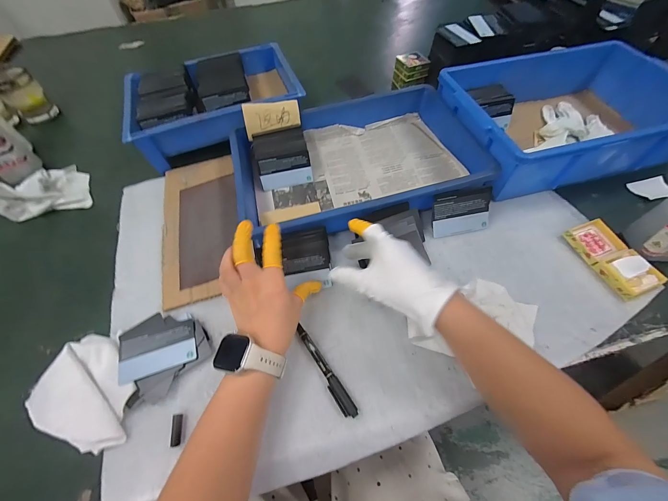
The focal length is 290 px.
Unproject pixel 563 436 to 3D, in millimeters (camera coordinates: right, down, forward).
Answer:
(198, 161, 250)

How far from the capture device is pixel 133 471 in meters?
0.298

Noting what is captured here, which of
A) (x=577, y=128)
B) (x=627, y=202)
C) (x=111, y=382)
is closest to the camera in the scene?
(x=111, y=382)

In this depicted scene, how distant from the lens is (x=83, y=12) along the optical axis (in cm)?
115.2

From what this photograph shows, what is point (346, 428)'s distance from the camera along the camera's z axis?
30.8 centimetres

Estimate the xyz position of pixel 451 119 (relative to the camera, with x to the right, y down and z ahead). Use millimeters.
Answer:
(197, -221, 487)

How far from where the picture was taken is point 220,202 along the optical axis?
18.34 inches

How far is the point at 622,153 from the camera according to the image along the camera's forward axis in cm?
44.7

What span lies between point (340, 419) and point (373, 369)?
6.4cm

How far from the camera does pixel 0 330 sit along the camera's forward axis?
37.3 centimetres

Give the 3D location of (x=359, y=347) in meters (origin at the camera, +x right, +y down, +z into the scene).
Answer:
(0.030, 0.117, 0.350)

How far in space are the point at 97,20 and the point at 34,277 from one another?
4.439 ft

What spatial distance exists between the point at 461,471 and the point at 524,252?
2.722 feet

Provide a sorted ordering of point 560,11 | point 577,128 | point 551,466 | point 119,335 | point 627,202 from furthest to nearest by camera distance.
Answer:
point 560,11
point 577,128
point 627,202
point 119,335
point 551,466

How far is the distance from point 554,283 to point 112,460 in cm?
55.5

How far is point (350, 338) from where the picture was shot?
1.167 feet

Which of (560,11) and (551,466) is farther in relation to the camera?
(560,11)

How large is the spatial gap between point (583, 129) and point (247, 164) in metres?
0.570

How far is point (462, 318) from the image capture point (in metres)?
0.280

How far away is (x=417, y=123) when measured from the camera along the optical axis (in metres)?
0.545

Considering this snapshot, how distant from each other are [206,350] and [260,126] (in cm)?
35.8

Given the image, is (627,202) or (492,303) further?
(627,202)

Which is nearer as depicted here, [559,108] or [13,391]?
[13,391]
